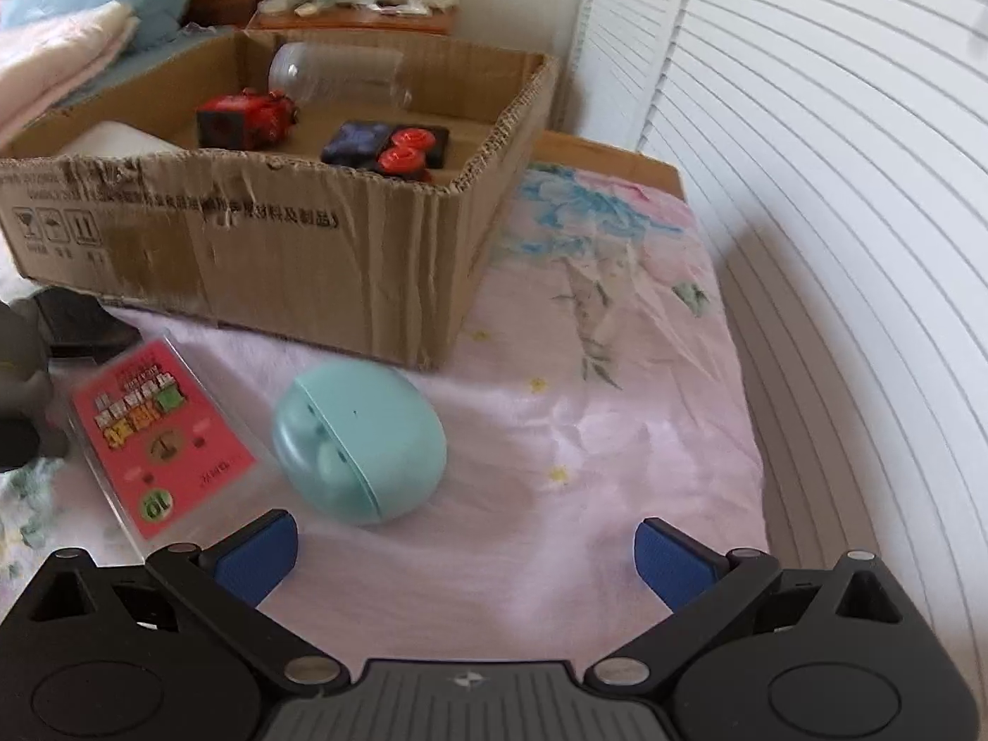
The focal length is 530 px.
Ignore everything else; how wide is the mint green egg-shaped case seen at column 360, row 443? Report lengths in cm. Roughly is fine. 5 cm
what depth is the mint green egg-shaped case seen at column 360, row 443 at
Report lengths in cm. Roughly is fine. 15 cm
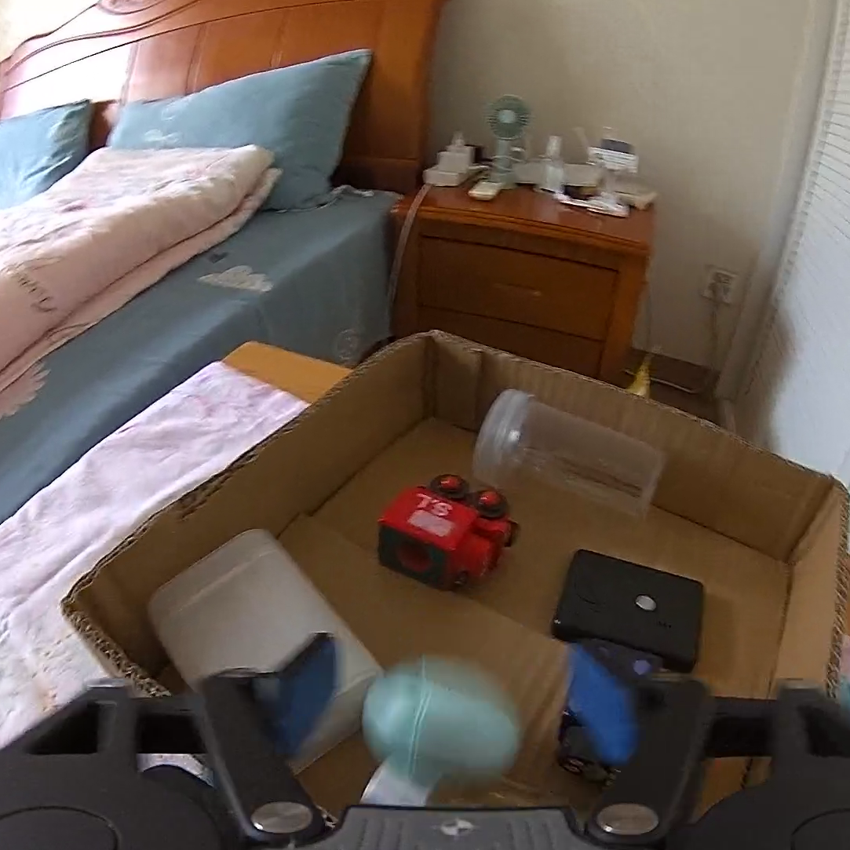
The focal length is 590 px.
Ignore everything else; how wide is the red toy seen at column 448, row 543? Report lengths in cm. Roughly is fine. 6 cm
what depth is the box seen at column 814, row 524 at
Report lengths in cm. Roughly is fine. 26 cm
